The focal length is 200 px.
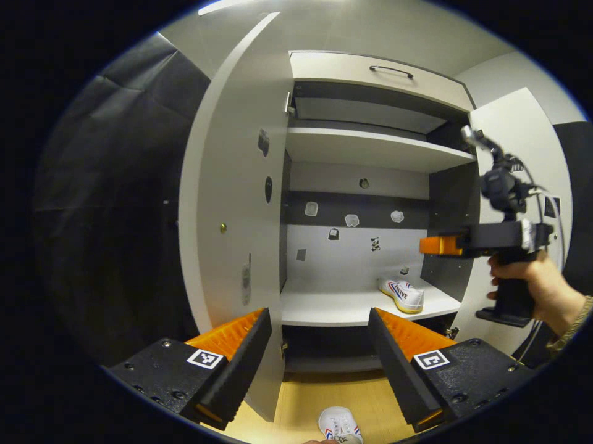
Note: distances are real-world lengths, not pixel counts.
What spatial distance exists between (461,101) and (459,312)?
63.6cm

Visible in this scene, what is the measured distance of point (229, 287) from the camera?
14.5 centimetres

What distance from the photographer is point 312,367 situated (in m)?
0.400

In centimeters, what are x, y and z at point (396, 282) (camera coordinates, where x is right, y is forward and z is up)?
(27.3, 47.4, -19.2)

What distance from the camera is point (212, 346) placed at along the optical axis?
8.3cm

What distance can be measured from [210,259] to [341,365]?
0.546 m

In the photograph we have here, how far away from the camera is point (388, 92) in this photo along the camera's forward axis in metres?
0.336

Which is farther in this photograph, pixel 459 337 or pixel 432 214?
pixel 432 214

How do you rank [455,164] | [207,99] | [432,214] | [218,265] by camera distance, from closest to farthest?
[207,99], [218,265], [455,164], [432,214]

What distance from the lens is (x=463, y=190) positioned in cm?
37.9

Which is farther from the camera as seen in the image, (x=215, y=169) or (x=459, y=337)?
(x=459, y=337)

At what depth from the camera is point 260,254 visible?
239 millimetres

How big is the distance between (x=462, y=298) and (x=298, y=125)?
2.616 feet

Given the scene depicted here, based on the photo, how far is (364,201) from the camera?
0.598 m

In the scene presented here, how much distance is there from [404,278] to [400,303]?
0.785 feet

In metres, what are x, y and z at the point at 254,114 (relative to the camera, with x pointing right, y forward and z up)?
(-0.046, 0.169, 0.123)

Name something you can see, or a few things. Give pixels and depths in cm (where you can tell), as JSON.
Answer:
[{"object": "open shoe cabinet", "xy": [358, 148], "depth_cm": 41.9}, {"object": "floor", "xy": [309, 401]}]

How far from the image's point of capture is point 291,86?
0.329m
